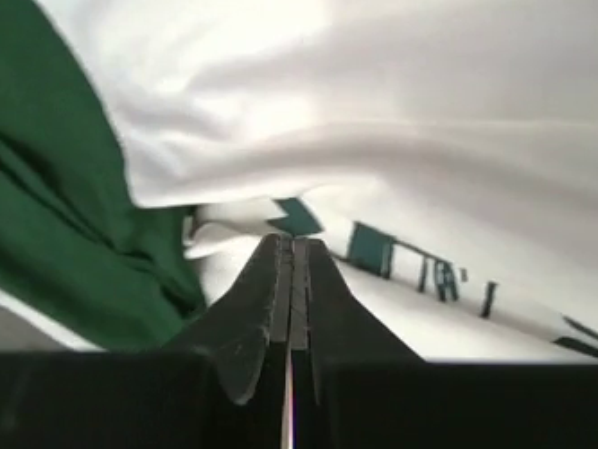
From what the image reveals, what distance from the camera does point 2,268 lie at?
340 mm

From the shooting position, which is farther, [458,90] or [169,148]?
[169,148]

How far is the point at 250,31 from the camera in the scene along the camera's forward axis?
0.689ft

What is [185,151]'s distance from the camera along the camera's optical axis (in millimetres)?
233

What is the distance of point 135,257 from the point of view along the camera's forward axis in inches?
10.76

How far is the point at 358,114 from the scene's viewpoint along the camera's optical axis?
7.86 inches

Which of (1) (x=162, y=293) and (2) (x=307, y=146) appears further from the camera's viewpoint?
(1) (x=162, y=293)

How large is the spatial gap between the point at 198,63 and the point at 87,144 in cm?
7.5

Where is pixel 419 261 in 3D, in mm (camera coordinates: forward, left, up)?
(210, -36, -11)

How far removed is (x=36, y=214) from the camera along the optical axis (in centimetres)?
30.6

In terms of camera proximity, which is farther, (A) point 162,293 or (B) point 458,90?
(A) point 162,293

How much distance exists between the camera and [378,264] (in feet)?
0.727

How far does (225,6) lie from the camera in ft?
0.678

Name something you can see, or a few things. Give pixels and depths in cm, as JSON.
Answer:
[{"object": "lettering", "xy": [448, 279], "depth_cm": 20.8}]

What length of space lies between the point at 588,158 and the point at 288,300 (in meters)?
0.097

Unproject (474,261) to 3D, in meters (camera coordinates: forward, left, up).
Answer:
(0.198, -0.049, -0.010)

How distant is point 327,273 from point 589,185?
0.086 metres

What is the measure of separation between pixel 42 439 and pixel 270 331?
0.199 feet
